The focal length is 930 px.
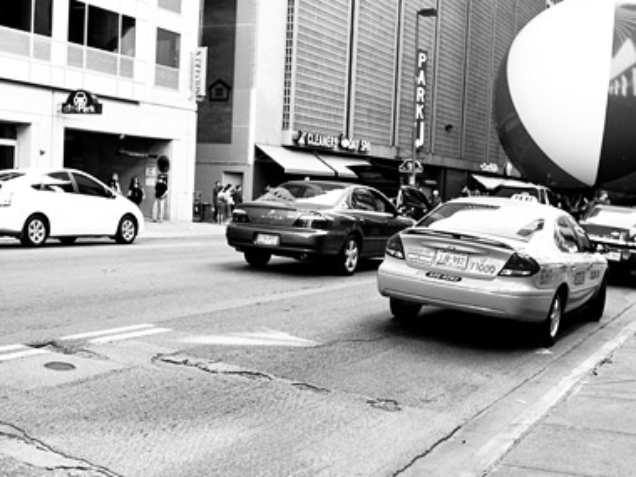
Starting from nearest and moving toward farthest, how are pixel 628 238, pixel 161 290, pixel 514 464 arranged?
pixel 514 464 → pixel 161 290 → pixel 628 238

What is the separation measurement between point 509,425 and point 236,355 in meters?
2.79

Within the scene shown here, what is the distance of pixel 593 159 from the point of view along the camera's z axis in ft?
54.4

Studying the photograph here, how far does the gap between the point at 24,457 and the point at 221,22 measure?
137 ft

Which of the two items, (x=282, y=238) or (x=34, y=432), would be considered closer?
(x=34, y=432)

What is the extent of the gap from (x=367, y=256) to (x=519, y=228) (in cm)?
641

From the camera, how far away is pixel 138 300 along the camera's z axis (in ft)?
36.6

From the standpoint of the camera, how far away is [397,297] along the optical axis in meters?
10.0

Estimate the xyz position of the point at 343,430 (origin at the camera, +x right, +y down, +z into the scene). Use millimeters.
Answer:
(170, 1269, 6111)

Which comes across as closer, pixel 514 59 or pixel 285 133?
pixel 514 59

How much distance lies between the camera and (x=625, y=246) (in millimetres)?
17598

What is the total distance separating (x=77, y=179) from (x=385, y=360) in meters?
13.7

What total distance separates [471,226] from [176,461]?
5.57 meters

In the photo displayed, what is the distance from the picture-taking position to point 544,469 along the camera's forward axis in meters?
5.12

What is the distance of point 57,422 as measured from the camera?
566 cm

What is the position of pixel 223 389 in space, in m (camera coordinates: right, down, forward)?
(-0.71, 1.13, 6.92)

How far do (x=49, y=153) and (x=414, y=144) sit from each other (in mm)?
31835

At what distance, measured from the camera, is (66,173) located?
20.5 metres

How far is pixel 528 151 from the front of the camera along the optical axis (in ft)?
57.9

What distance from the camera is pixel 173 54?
124ft

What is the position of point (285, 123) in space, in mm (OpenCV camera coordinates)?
(-1626, -5717, 46132)

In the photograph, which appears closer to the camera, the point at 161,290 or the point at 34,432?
the point at 34,432

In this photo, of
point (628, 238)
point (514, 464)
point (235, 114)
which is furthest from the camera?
point (235, 114)
